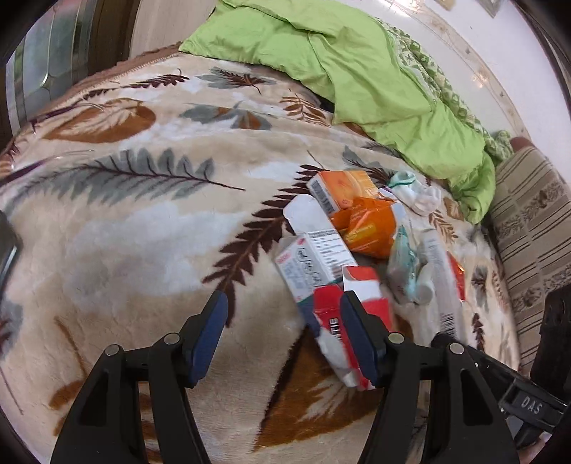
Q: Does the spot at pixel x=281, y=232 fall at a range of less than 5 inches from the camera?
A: No
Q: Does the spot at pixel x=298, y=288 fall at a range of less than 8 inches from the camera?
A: Yes
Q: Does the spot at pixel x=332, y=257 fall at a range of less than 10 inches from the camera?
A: Yes
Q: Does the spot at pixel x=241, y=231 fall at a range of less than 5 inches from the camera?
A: No
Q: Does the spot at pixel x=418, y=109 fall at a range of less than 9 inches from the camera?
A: No
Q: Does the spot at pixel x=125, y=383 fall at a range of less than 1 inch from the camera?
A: No
